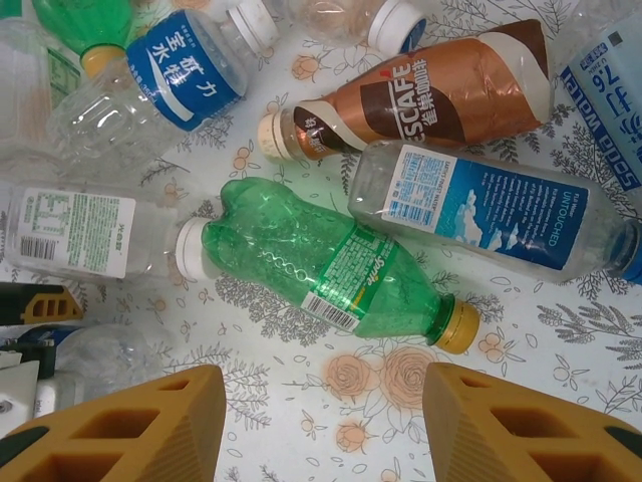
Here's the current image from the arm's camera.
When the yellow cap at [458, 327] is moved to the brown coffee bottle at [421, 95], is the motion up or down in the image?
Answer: Up.
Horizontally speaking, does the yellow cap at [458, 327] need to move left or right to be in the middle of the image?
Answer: Left.
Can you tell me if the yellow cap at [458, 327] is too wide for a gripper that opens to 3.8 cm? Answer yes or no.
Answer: No.
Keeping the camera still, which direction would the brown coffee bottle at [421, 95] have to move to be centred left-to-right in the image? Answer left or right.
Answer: Left.
